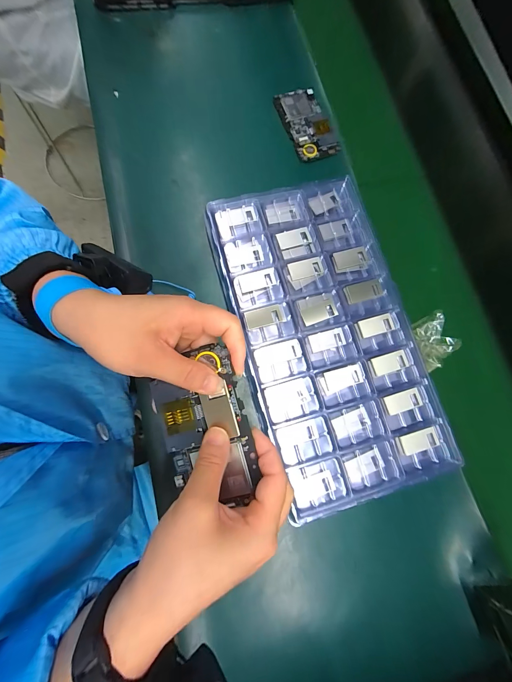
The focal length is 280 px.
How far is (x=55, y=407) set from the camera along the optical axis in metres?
0.218

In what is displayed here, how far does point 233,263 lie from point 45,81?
76.3cm

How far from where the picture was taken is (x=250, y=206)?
1.204ft

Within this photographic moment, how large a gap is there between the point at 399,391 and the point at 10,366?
366 mm

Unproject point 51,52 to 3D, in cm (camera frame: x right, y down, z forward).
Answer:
(-43.9, -62.2, 59.9)

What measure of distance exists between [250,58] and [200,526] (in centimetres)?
67.9

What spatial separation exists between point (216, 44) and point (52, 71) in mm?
440

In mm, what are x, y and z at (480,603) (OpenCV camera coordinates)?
(239, 281, 297)

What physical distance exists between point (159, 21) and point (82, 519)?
712mm

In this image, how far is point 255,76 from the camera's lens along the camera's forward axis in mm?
500

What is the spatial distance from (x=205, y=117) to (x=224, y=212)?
1.179ft

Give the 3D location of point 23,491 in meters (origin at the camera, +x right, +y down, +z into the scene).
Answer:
(-0.147, 0.095, 0.176)

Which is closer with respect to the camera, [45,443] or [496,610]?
[45,443]

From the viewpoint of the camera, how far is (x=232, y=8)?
477 mm

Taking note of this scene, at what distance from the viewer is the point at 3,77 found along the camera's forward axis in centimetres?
68.5

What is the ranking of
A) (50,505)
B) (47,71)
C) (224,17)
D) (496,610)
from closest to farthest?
(50,505) < (496,610) < (224,17) < (47,71)

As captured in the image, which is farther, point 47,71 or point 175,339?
point 47,71

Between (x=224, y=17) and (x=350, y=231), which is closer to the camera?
(x=350, y=231)

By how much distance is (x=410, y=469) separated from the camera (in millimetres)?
318

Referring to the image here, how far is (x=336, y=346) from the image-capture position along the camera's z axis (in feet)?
1.117

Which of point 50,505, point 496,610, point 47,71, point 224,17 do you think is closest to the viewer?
point 50,505

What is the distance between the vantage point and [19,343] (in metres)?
0.199

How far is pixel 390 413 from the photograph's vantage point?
32.5 centimetres
